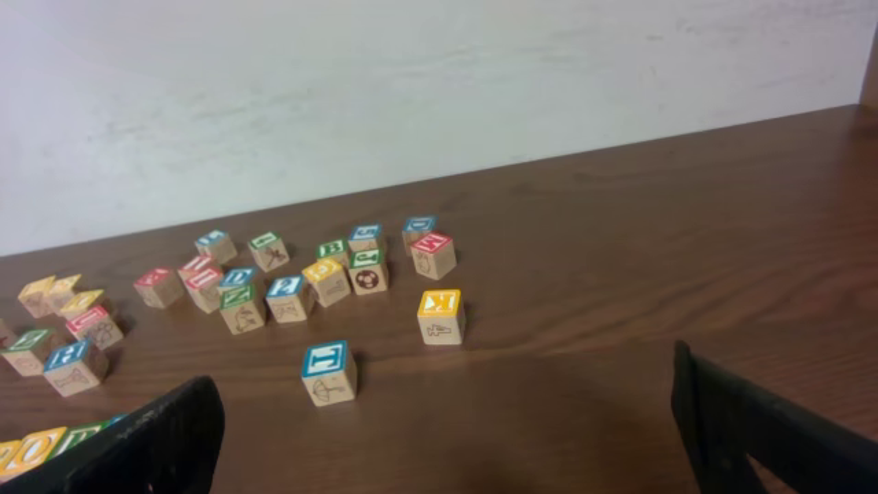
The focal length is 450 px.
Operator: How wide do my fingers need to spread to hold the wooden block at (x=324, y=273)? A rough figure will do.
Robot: Approximately 3 cm.
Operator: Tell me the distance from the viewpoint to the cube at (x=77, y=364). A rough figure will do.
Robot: It's about 36 cm away.
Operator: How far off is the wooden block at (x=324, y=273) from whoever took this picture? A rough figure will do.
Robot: It's roughly 41 cm from the lens.
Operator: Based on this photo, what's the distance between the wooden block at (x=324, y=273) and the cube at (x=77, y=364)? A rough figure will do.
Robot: It comes to 21 cm.
